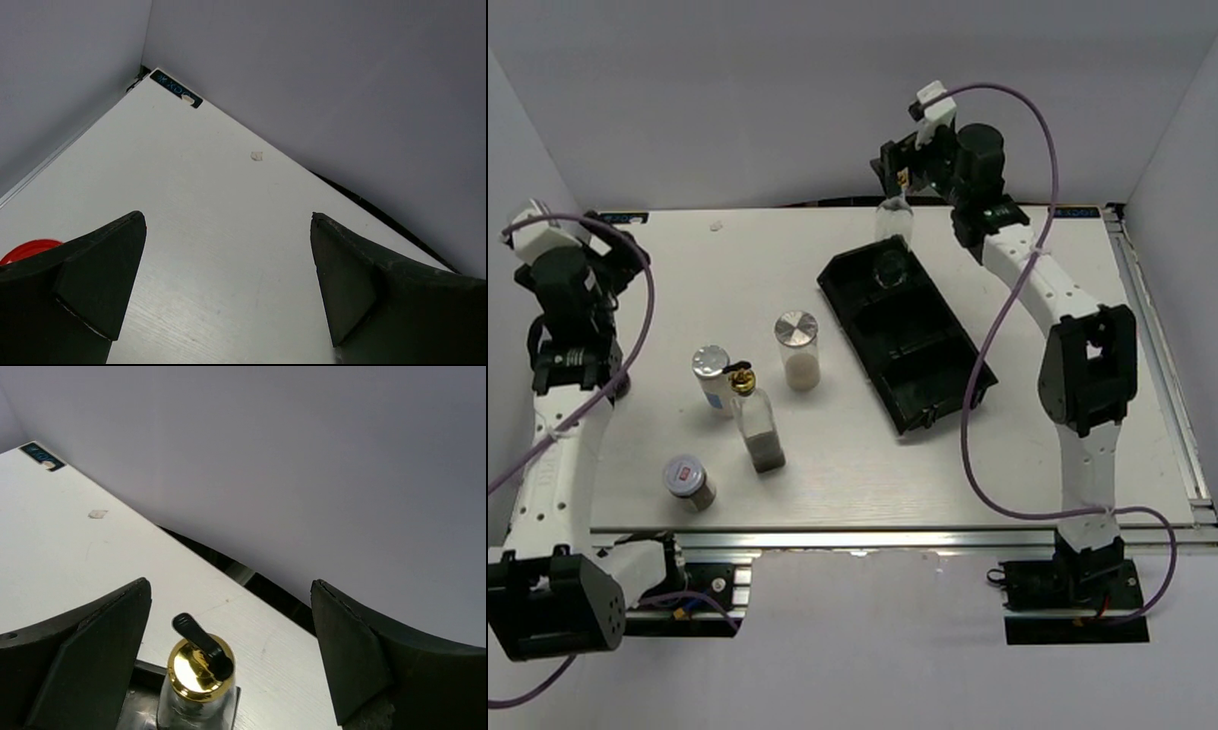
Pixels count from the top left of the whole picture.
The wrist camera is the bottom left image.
The gold pour spout near (x=199, y=671) lies at roughly 14.9 cm from the camera.
The lateral offset of the gold pour spout near (x=199, y=671) from the gripper fingertips is 1.5 cm to the left.
